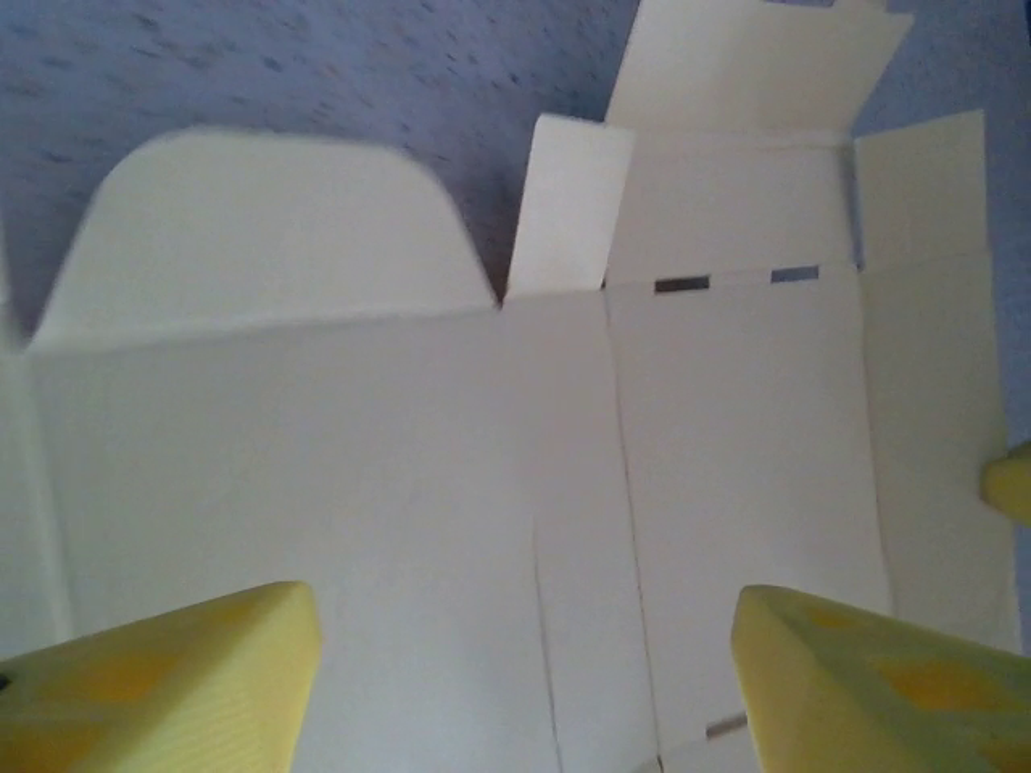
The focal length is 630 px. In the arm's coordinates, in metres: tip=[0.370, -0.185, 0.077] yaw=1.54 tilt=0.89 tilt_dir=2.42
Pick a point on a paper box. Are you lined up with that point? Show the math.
Paper box: pixel (527, 498)
Where the gripper would land if lowered straight down: (349, 570)
Gap right in the image ≈ 0.052 m
Gap up in the image ≈ 0.017 m
Image right, in the arm's axes = (cos(yaw), sin(yaw)) = (cos(1.54), sin(1.54)) = (0.031, 1.000)
Image up, in the arm's axes = (-sin(yaw), cos(yaw)) = (-1.000, 0.031)
Move = gap right × image right + gap up × image up = 0.052 × (0.031, 1.000) + 0.017 × (-1.000, 0.031) = (-0.015, 0.053) m
Target = tip + move = (0.370, -0.185) + (-0.015, 0.053) = (0.355, -0.132) m
Distance to move = √((-0.015)² + 0.053²) = 0.055 m
Lined up (within 0.02 m)? 0.055 ≥ 0.02, so no
